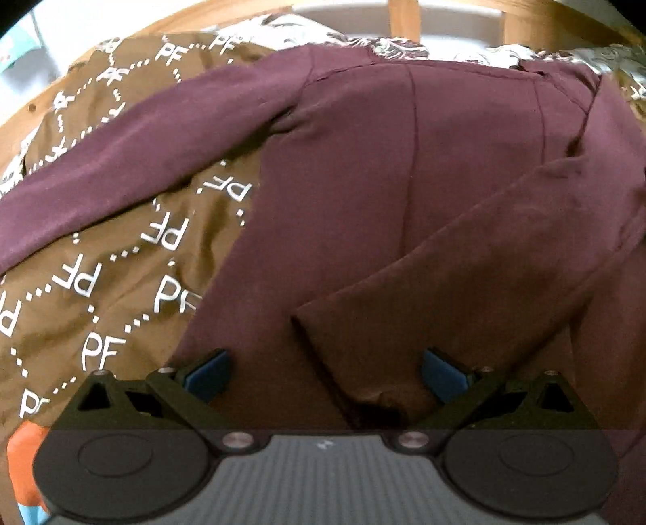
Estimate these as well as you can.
<question>Of the brown bedspread located at (101, 282) and the spot at (539, 147), which one is farther from the camera? Return JSON.</question>
<answer>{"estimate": "spot at (539, 147)"}</answer>
<question>Is the spot at (284, 499) nearer the camera than the spot at (379, 121), or is it the reverse? Return JSON.</question>
<answer>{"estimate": "spot at (284, 499)"}</answer>
<question>Please give distance of the spot at (264, 222) from the brown bedspread located at (101, 282). Answer in centimeters. Roughly is fine. Return JSON.</question>
<answer>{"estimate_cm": 13}</answer>
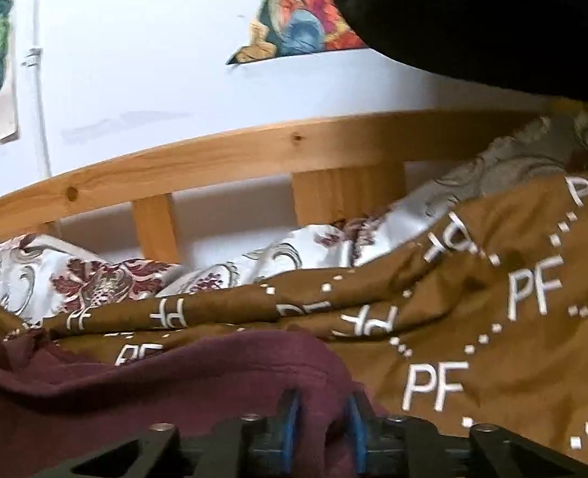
<question>Of the spot at (379, 350) and the spot at (234, 135), which one is farther from the camera? Return JSON.</question>
<answer>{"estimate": "spot at (234, 135)"}</answer>
<question>Is the spot at (93, 215) nearer the camera than the spot at (11, 292), or is it the reverse? Return JSON.</question>
<answer>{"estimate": "spot at (11, 292)"}</answer>
<question>Please give distance of the wooden bed rail located at (232, 156) from the spot at (465, 416). Answer in centimeters. Roughly is fine. Return JSON.</question>
<answer>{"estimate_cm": 36}</answer>
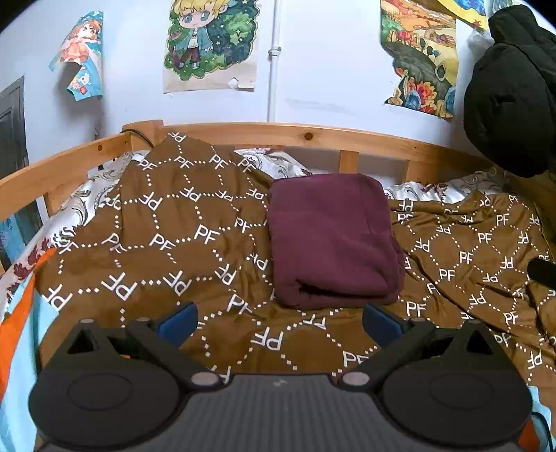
<question>Of the wooden bed rail located at (313, 134) and the folded maroon garment located at (330, 240), which one is farther from the camera? Return JSON.</question>
<answer>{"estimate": "wooden bed rail"}</answer>
<question>Is the brown patterned blanket located at (166, 243) nearer the camera than the white wall located at (313, 70), or is it the reverse? Return JSON.</question>
<answer>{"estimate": "brown patterned blanket"}</answer>
<question>Please give distance of the wooden bed rail located at (313, 134) from the folded maroon garment located at (330, 240). Answer in centimeters. Roughly is fine. Return JSON.</question>
<answer>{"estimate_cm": 35}</answer>
